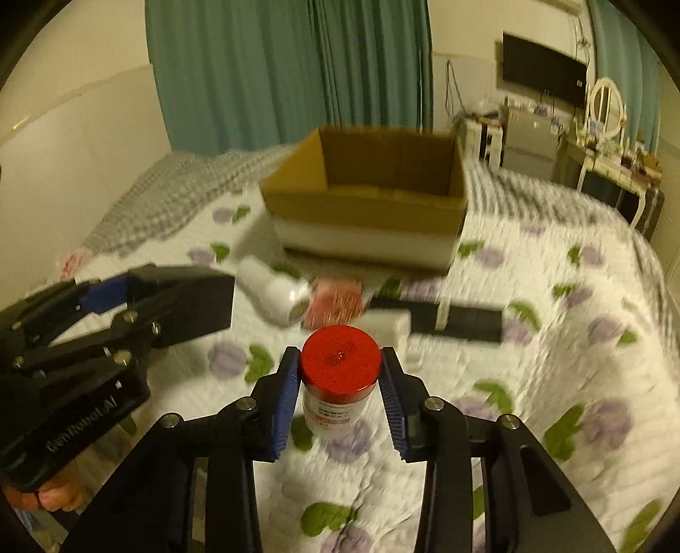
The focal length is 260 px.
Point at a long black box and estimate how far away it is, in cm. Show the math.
Pixel: (463, 319)
Opposite edges: (433, 336), (437, 303)
Size in pixels = √((437 − 433)² + (336 − 303)²) = 33 px
Real size ≈ 3.3 cm
Depth = focal length × real size ÷ size in pixels = 260 × 3.3 ÷ 33 = 26.0 cm
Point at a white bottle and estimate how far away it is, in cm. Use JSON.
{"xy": [276, 294], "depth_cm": 26.4}
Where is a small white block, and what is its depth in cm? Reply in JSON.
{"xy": [389, 323], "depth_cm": 22.4}
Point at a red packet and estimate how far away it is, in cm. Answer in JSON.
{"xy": [338, 300], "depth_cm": 29.8}
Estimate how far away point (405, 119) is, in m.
1.849
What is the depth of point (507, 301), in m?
0.259
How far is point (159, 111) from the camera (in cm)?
67.5
